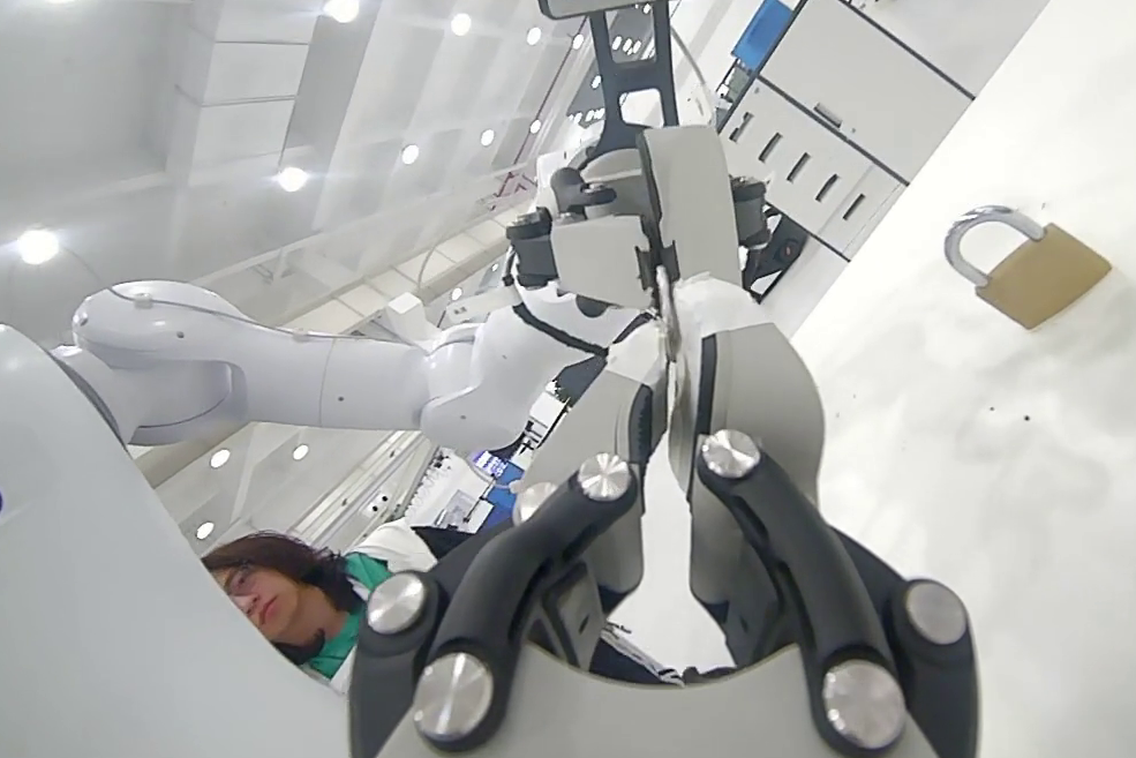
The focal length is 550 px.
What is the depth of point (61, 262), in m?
2.995
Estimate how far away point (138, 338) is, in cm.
43.8
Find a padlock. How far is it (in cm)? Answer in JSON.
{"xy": [1033, 267], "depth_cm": 24.8}
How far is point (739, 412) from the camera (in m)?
0.102
